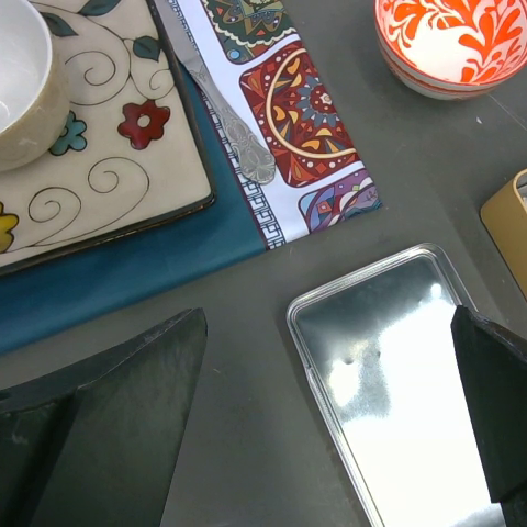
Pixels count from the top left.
Measured from the gripper's fingertips, the farther of the white bowl near column 17, row 85 and the flowered plate near column 122, row 172 is the white bowl.
With the camera unmoved, the horizontal direction the placemat near column 19, row 307 must move in to be centred is right.
